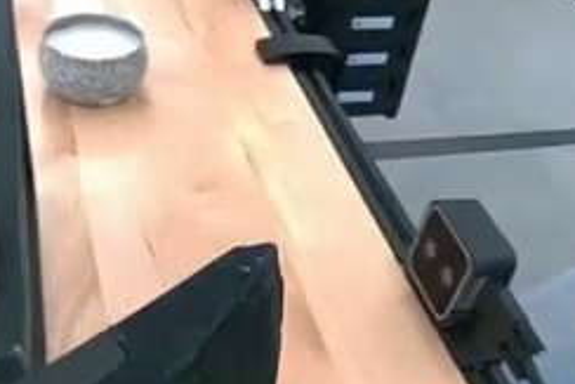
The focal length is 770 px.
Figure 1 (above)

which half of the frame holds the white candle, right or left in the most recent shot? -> left
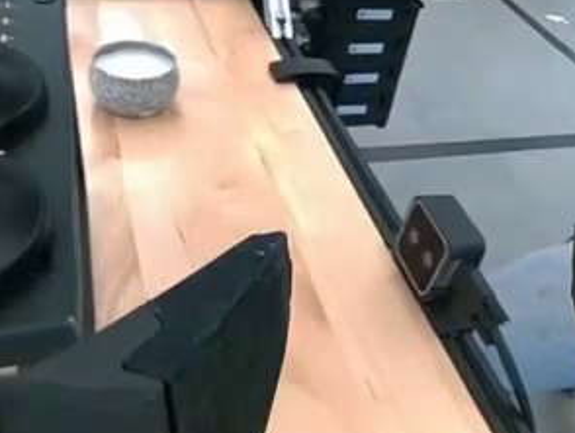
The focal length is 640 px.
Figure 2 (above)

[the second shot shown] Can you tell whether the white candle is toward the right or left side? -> left
